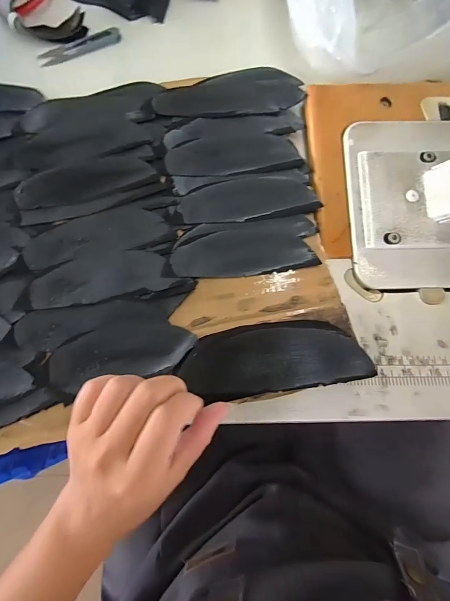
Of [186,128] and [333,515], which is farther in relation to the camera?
[333,515]

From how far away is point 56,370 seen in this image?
291mm

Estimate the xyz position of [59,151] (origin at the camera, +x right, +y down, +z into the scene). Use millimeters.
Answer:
(-175, -159, 345)

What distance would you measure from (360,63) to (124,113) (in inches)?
10.28

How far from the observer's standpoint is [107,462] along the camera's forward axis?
0.616ft

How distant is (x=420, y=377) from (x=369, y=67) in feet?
1.049

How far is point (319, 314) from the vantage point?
0.306 metres

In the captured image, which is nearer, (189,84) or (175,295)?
(175,295)

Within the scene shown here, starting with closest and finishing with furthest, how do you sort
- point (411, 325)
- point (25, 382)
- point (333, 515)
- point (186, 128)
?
point (25, 382)
point (411, 325)
point (186, 128)
point (333, 515)

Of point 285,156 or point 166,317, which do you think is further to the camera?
point 285,156

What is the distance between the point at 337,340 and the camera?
262 mm

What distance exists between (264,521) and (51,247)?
1.230 feet

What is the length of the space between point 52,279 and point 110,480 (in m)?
0.199

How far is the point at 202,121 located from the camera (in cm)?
35.5

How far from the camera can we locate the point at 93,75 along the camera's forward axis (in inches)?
15.10

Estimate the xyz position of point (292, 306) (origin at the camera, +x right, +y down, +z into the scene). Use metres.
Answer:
(0.063, 0.005, 0.310)

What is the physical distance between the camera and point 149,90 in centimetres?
36.6

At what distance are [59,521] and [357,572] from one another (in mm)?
241

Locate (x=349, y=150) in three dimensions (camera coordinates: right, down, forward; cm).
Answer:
(13.0, -15.7, 33.9)

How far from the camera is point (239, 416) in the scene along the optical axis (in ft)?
0.961

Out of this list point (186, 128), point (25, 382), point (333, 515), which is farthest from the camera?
point (333, 515)

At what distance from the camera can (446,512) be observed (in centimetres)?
40.5

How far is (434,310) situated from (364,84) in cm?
25.3
